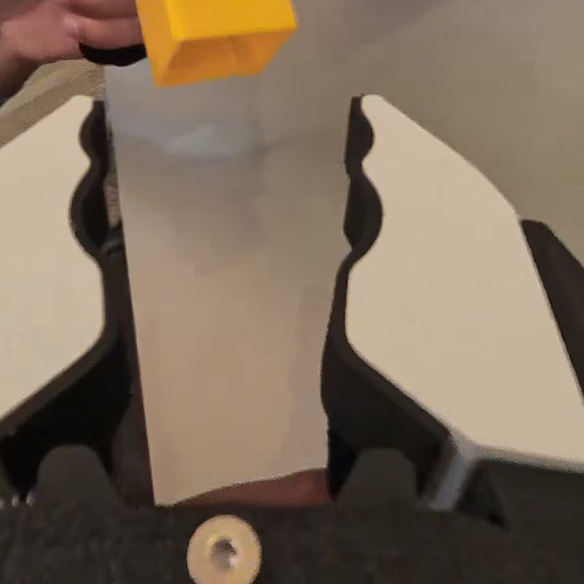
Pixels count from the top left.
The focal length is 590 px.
[INFO] the surface at (134,528) z-depth: 56 mm.
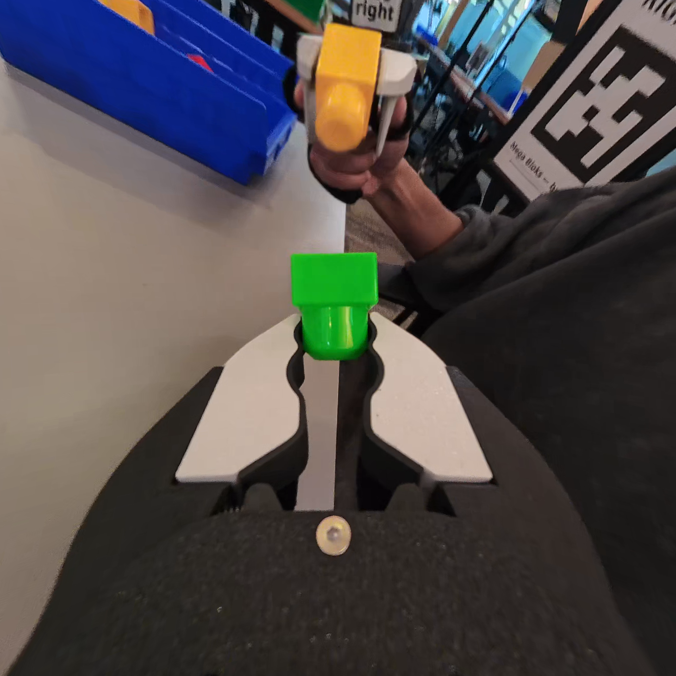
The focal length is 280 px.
[INFO] the blue bin seen at (146,84) z-depth: 298 mm.
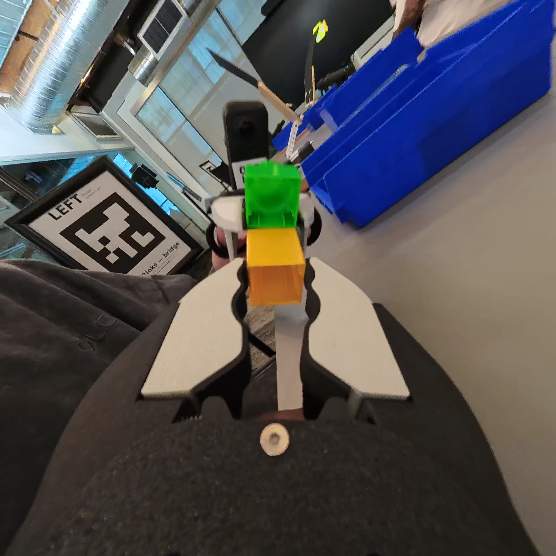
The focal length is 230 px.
[INFO] the green block seen at (272,195) z-depth: 139 mm.
